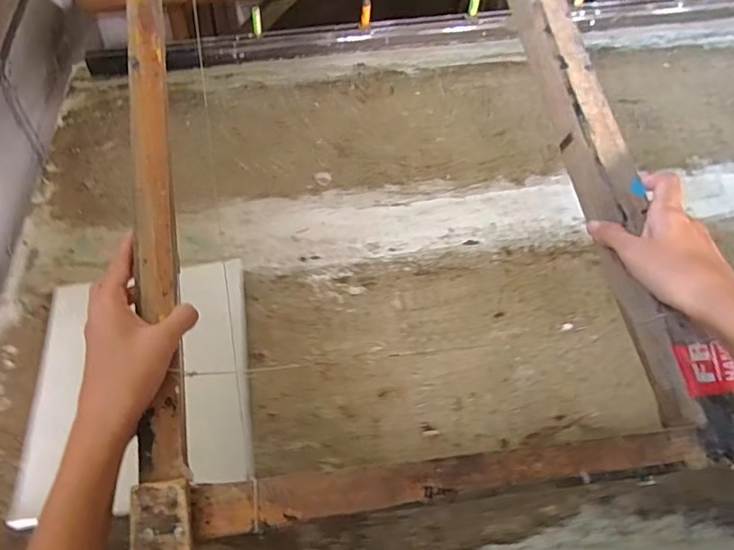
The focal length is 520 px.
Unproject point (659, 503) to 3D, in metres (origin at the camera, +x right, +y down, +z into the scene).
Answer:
(0.243, 0.197, 0.491)

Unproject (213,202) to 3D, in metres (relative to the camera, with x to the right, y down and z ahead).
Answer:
(-0.209, -0.097, 0.674)

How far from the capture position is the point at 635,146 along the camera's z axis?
0.81 metres

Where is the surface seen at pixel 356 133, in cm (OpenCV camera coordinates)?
(-2.3, -21.3, 79.6)

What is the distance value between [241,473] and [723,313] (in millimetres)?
382

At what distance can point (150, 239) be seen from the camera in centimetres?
34.5

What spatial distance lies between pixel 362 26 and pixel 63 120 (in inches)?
20.73

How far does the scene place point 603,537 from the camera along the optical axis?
0.47 meters

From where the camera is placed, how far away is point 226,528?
0.959 ft

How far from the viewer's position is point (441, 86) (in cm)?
88.2

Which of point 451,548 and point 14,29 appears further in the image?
point 14,29

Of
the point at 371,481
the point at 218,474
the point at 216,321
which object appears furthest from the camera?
the point at 216,321

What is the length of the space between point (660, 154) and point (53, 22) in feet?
5.38

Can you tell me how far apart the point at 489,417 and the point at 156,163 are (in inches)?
15.18

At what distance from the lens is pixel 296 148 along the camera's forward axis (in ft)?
2.50

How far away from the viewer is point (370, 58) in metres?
0.92

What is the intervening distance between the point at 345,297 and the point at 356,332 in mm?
49

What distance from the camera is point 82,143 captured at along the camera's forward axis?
736 mm

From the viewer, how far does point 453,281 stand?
24.85 inches

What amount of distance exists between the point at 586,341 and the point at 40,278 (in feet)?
2.04

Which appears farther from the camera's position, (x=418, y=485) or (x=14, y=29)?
(x=14, y=29)

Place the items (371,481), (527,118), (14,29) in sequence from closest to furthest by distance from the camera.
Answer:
(371,481)
(527,118)
(14,29)

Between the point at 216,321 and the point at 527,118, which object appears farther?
the point at 527,118
